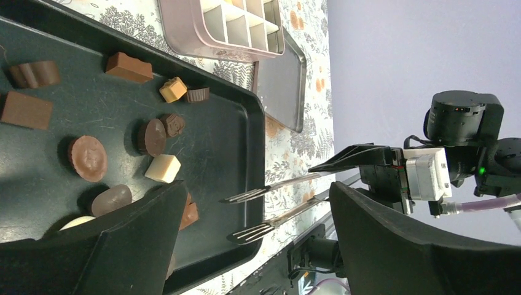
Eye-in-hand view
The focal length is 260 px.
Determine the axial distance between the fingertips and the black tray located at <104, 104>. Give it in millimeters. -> 98 millimeters
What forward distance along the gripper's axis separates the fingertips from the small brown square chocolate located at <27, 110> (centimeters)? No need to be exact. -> 5 centimeters
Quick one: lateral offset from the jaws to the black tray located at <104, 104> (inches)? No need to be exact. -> 5 inches to the left
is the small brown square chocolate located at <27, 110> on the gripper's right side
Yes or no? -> no
